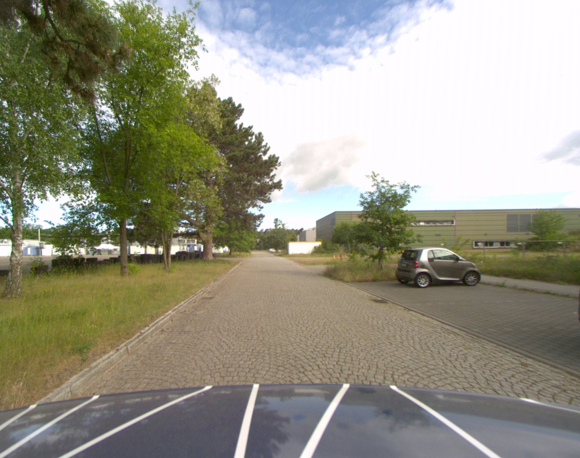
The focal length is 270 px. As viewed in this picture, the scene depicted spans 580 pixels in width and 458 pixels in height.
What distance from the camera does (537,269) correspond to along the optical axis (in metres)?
12.8

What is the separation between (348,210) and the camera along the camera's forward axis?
68.1 metres

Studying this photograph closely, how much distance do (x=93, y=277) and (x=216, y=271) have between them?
665cm

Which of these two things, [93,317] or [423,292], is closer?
[93,317]

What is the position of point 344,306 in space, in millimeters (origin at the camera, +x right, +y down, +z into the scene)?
(1523, 2302, 7918)

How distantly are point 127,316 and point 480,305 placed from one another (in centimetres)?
953

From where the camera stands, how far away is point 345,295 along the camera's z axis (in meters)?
9.93

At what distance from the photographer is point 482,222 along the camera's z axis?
2817 inches

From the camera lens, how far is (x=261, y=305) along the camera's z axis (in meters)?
7.68

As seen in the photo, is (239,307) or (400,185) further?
(400,185)

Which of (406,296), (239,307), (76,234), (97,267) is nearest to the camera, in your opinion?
(239,307)

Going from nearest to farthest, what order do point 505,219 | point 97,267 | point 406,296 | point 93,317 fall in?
point 93,317 < point 406,296 < point 97,267 < point 505,219

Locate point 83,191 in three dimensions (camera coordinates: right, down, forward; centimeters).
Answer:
(-868, -160, 1029)

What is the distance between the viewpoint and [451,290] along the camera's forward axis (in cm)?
1098

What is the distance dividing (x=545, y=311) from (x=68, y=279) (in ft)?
54.5

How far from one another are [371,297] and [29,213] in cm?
1049

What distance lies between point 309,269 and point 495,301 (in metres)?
13.5

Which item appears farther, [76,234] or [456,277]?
[76,234]

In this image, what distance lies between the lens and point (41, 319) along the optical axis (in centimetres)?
452

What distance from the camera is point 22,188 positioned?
19.1 ft

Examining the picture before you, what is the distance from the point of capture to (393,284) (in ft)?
42.3

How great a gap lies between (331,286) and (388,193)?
6082 mm

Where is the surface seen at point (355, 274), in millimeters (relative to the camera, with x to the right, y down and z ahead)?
(3236, 2365, 13985)
